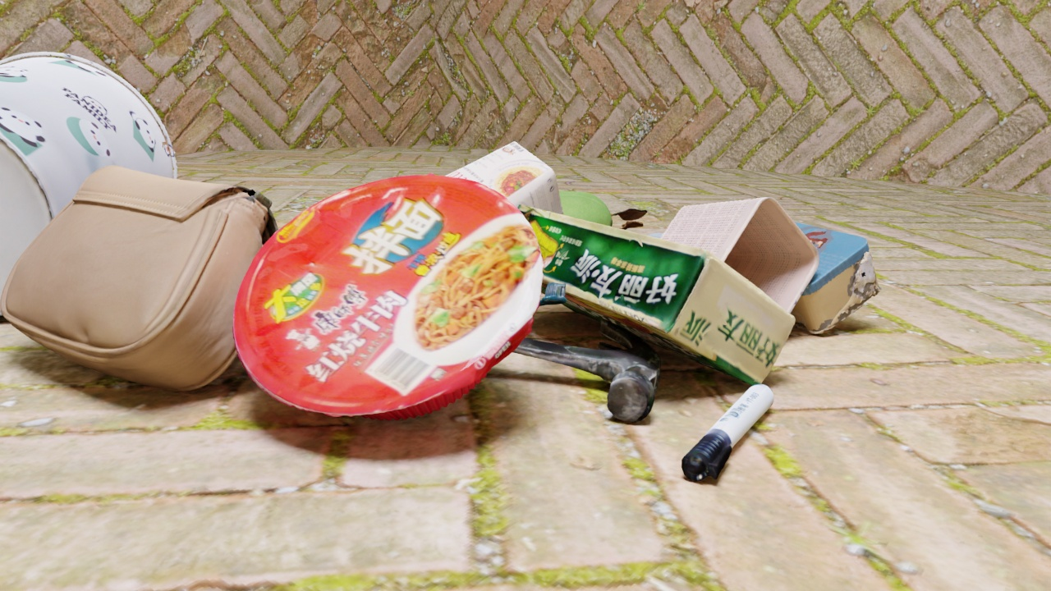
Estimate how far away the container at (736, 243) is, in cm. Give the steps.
Edge pixels: (679, 209), (808, 284)
Real span ≈ 13.2 cm
Span in the image = √((808 - 679)² + (284 - 209)²) = 149 px
Focal length ≈ 750 px
Distance = focal length · real span / span in the image = 750 · 13.2 / 149 = 66.4 cm
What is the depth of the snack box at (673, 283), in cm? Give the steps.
Edge pixels: (520, 208), (794, 324)
Real span ≈ 23.7 cm
Span in the image = √((794 - 520)² + (324 - 208)²) = 298 px
Distance = focal length · real span / span in the image = 750 · 23.7 / 298 = 59.6 cm
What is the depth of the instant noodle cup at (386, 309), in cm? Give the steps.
Edge pixels: (235, 298), (540, 298)
Real span ≈ 19.4 cm
Span in the image = 540 - 235 = 305 px
Distance = focal length · real span / span in the image = 750 · 19.4 / 305 = 47.7 cm
